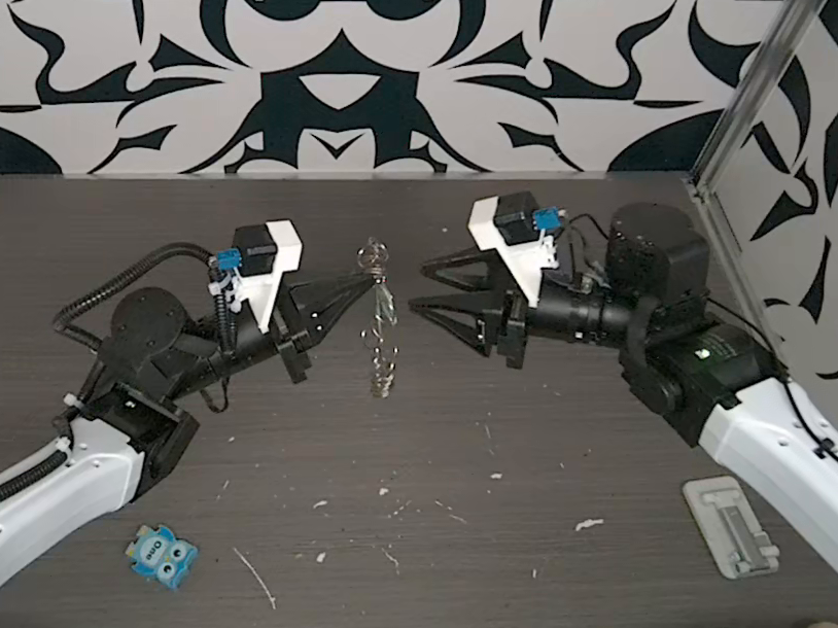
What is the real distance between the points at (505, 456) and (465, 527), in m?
0.104
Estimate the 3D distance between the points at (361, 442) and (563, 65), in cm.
61.3
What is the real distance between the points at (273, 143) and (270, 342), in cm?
61.7
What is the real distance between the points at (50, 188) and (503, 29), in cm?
73.2
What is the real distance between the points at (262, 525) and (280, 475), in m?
0.063
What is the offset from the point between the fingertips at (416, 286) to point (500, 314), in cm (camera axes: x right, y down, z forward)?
5.7, 1.9, -7.3
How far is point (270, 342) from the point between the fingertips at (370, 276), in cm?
10.7
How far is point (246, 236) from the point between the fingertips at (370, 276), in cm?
13.7
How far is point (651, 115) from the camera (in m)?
1.187
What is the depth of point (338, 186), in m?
1.244
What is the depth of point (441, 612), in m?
0.829
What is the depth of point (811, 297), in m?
1.032
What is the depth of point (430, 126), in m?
1.211
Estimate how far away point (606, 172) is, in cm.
127.4
